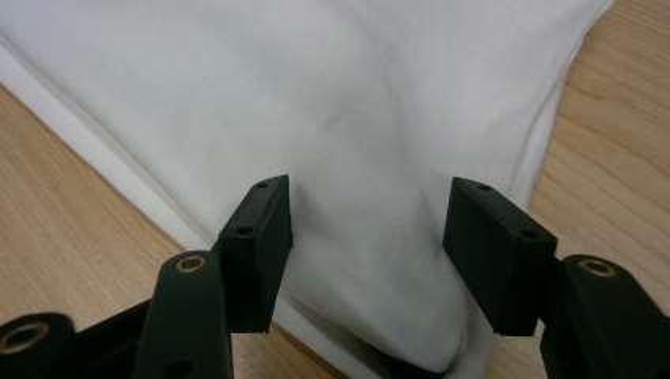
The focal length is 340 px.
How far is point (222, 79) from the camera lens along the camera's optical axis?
0.448 ft

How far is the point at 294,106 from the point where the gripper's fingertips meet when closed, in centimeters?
4.8

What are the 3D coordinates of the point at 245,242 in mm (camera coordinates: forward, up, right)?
(67, -10, -17)

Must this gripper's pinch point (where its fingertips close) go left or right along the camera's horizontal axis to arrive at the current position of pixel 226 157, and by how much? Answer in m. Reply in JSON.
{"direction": "left", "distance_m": 0.047}

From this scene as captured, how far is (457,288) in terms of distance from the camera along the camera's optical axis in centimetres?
8.8

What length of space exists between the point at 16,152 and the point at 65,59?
4.5 centimetres

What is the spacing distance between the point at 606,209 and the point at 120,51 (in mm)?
194

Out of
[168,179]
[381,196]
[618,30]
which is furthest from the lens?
[618,30]

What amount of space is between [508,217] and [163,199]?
0.347 ft

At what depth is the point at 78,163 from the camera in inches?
4.91

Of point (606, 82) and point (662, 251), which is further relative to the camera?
point (606, 82)

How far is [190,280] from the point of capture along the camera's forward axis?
0.060m

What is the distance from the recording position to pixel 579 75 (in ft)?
0.443

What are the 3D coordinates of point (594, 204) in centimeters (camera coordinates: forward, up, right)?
(11.3, -0.5, 8.7)

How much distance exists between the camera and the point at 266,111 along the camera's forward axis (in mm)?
130

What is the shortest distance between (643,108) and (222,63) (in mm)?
164

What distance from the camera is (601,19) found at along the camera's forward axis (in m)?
0.147

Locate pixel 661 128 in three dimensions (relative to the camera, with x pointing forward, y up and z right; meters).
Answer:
(0.124, 0.022, 0.119)

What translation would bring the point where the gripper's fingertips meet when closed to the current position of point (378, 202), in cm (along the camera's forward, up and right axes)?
(-1.5, 0.3, 0.4)

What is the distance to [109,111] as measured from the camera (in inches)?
5.22

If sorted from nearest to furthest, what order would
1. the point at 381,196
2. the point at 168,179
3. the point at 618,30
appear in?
the point at 381,196 < the point at 168,179 < the point at 618,30

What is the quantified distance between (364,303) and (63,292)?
9.4cm

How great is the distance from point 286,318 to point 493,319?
1.93 inches

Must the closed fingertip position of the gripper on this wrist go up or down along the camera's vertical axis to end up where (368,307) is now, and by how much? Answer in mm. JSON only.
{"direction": "down", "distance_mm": 23}

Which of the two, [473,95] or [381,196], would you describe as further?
[473,95]

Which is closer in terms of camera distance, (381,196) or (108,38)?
(381,196)

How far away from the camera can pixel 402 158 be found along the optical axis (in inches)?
4.28
